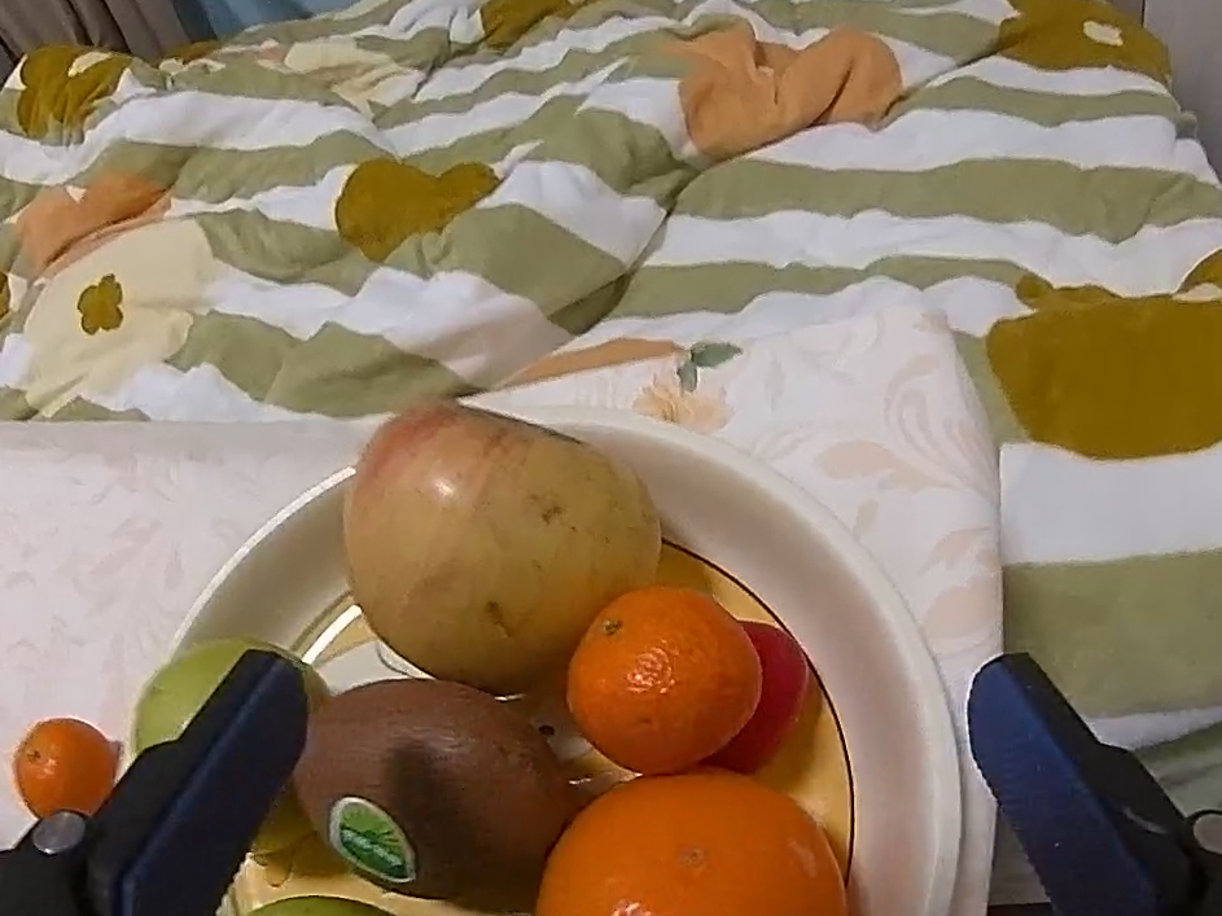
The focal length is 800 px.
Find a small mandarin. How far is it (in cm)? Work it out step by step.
Position in the image: (664, 682)
Opposite edges: (597, 615), (726, 744)
Span in pixels = √((726 - 597)² + (744 - 615)²) = 182 px
Actual span ≈ 3.3 cm
Depth = focal length × actual span / span in pixels = 800 × 3.3 / 182 = 14.5 cm
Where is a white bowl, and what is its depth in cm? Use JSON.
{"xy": [903, 656], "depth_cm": 15.1}
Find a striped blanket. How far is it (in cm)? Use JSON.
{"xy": [579, 202], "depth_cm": 57.0}
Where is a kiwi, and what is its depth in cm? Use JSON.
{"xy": [424, 785], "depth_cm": 12.8}
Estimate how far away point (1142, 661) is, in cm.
28.9
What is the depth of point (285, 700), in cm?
9.7
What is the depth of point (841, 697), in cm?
16.7
